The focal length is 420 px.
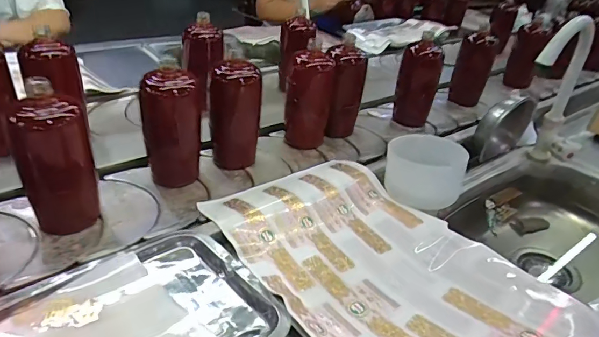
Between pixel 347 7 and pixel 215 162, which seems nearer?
pixel 215 162

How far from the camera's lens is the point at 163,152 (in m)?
0.621

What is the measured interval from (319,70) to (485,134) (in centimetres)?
40.9

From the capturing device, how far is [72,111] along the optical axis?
0.496 meters

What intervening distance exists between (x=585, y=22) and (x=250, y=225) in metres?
0.610

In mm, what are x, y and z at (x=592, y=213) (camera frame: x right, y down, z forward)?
(629, 97, 906)

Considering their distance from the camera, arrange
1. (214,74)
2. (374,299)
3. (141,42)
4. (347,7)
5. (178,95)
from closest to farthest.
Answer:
(374,299)
(178,95)
(214,74)
(141,42)
(347,7)

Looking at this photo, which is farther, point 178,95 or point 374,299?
point 178,95

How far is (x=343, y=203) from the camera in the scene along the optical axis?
647 mm

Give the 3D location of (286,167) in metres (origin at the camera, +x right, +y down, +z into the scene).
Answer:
(-0.022, -0.001, 0.729)

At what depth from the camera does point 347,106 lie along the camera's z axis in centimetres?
81.6

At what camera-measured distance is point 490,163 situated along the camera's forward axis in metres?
0.849

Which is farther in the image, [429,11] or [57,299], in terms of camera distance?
[429,11]

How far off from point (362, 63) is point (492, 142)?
0.397 m

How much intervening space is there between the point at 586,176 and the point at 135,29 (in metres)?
1.449

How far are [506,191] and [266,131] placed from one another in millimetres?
501

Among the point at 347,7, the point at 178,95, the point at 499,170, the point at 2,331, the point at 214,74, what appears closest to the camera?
the point at 2,331

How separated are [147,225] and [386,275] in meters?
0.323

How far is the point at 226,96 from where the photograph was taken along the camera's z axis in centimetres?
64.7

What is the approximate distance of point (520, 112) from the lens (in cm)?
93.3

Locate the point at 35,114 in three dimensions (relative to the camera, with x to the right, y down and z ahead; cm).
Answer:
(-29.8, -6.1, 47.5)

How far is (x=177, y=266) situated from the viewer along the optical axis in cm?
46.5

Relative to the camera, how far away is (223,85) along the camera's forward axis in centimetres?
64.1
